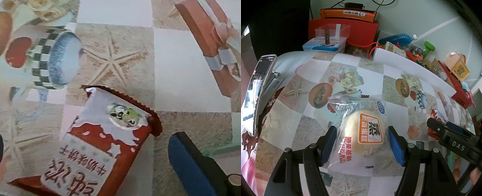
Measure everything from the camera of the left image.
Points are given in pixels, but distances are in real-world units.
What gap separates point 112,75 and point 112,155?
6.1 cm

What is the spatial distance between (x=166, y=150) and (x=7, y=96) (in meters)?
0.113

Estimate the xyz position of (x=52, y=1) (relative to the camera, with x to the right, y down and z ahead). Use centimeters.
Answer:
(-5.6, -8.2, 17.3)

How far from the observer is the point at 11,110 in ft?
0.464

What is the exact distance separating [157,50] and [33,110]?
0.099 meters

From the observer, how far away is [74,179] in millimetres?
109

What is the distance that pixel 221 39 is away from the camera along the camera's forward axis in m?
0.174

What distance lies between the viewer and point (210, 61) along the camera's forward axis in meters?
0.166

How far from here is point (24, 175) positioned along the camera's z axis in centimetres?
12.8

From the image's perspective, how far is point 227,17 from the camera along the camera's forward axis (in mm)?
184

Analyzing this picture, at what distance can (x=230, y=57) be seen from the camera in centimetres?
16.9

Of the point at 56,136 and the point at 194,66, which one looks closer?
the point at 56,136

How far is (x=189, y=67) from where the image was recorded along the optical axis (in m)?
0.163

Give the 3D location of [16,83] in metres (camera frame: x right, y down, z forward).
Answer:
(-0.073, -0.009, 0.148)

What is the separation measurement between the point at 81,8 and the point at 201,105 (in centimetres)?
12.0

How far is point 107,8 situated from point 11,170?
0.143 meters

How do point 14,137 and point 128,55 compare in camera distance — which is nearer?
point 14,137

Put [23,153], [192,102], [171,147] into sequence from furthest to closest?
[192,102]
[23,153]
[171,147]

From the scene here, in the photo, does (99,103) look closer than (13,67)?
Yes

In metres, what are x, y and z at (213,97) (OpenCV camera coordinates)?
(0.069, 0.001, 0.157)

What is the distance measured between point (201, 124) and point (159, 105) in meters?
0.033

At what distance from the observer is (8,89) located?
146 mm

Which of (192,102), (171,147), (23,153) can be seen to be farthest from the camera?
(192,102)
